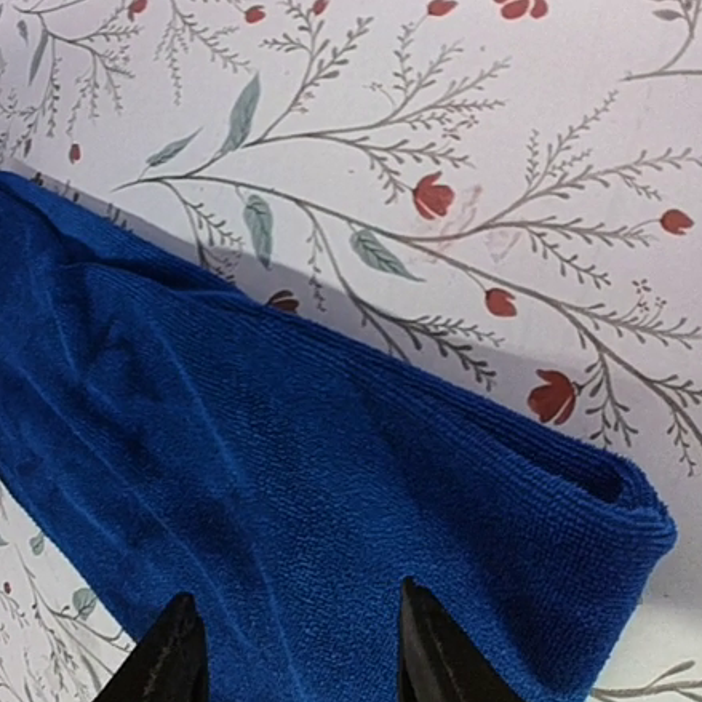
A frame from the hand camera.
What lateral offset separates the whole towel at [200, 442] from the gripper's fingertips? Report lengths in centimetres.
Left: 2.7 cm.
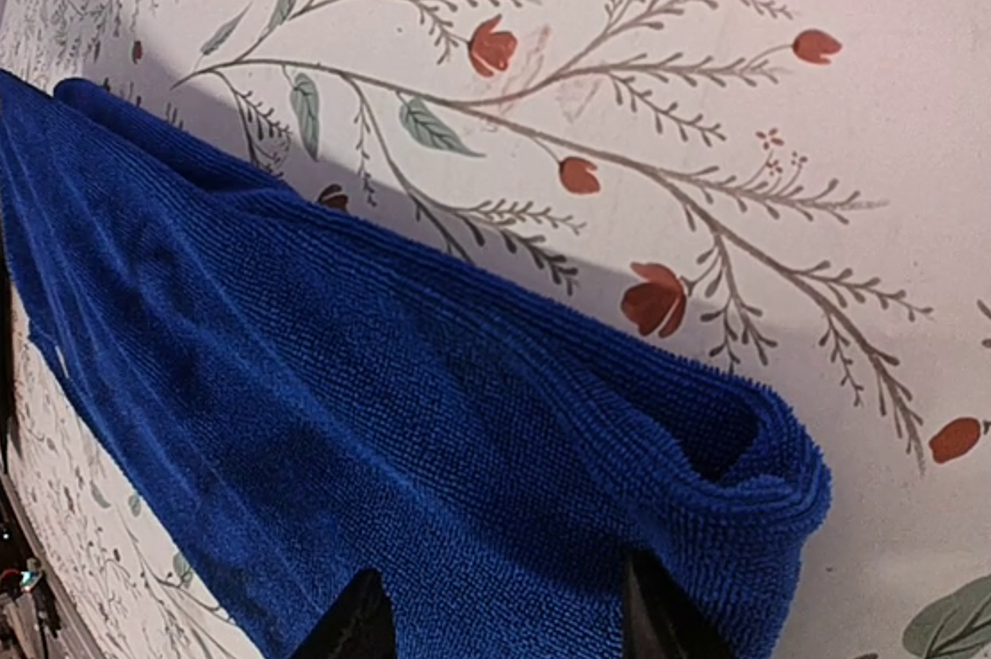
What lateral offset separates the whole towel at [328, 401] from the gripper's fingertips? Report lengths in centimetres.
Left: 3.8 cm.
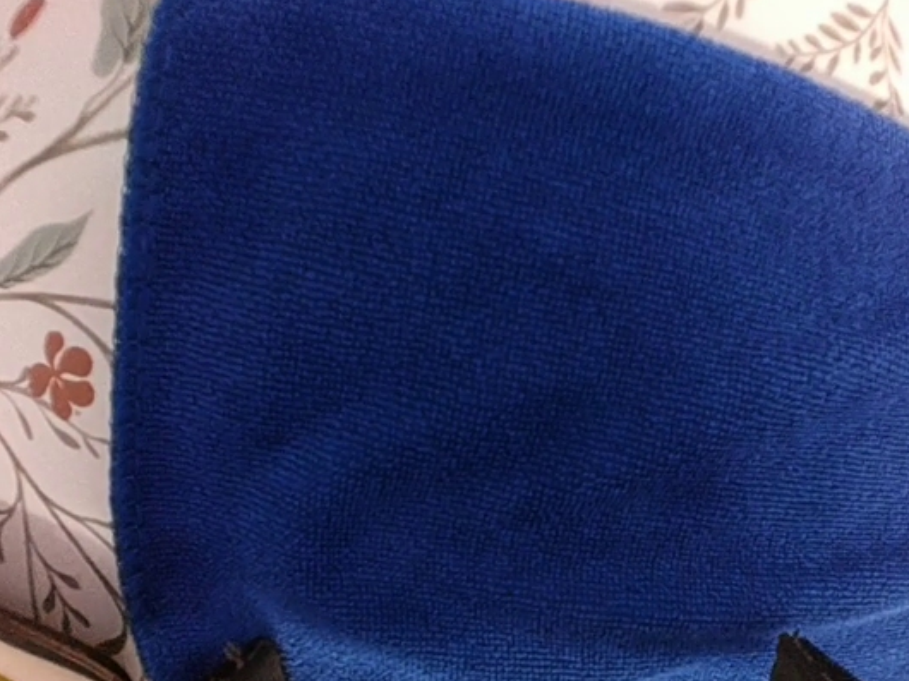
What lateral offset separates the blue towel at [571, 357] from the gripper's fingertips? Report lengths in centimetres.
Right: 0.6 cm.
